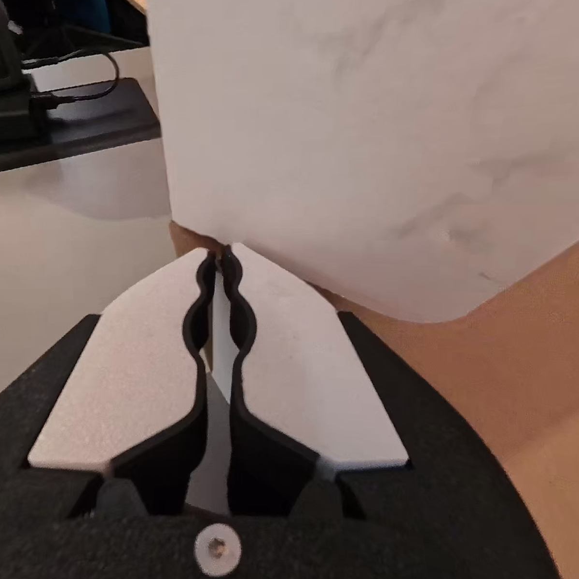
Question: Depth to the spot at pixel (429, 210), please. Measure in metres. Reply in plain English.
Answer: The camera sees the spot at pixel (429, 210) at a depth of 0.090 m.

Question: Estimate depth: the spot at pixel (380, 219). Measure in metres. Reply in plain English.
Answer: As far as I can tell, the spot at pixel (380, 219) is 0.096 m from the camera.

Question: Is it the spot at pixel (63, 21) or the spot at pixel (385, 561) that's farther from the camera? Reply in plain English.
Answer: Of the spot at pixel (63, 21) and the spot at pixel (385, 561), the one with the larger depth is the spot at pixel (63, 21).

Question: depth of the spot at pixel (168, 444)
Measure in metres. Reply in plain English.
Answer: The spot at pixel (168, 444) appears at a camera distance of 0.065 m.

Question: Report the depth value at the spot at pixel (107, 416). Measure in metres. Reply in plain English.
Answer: In camera coordinates, the spot at pixel (107, 416) has a depth of 0.066 m.

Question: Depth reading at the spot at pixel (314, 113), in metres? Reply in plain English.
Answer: The distance from the camera to the spot at pixel (314, 113) is 0.084 m.

